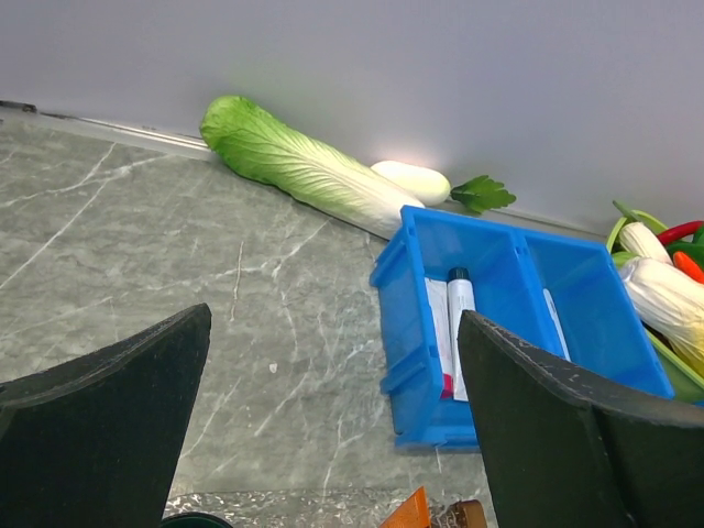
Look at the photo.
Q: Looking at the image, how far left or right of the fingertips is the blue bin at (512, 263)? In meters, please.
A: right by 0.193
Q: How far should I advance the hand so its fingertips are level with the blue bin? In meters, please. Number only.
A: 0.247
